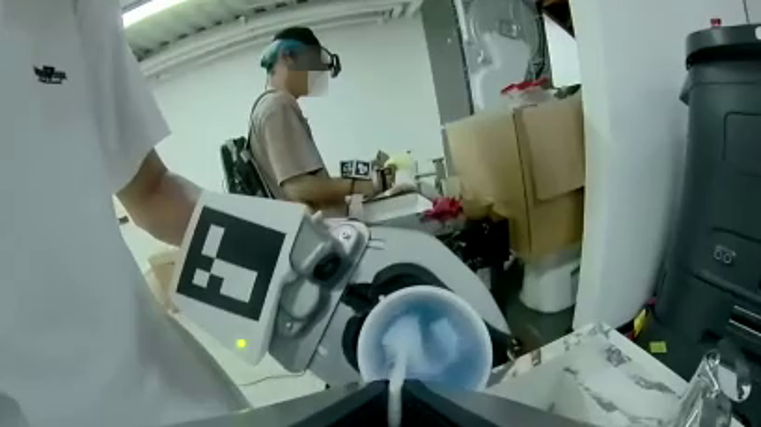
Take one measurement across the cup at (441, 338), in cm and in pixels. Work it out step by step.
Real size ~ 7.2 cm
Edges: (359, 338), (489, 338)
Apparent size = 489 - 359 = 130 px
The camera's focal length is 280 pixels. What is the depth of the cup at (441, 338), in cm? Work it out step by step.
Distance from the camera = focal length * real size / apparent size = 280 * 7.2 / 130 = 15.5 cm
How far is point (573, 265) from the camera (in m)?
1.130
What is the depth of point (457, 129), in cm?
102.8
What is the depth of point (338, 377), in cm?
16.4
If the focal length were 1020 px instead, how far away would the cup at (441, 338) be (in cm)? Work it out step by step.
Distance from the camera = focal length * real size / apparent size = 1020 * 7.2 / 130 = 56.5 cm
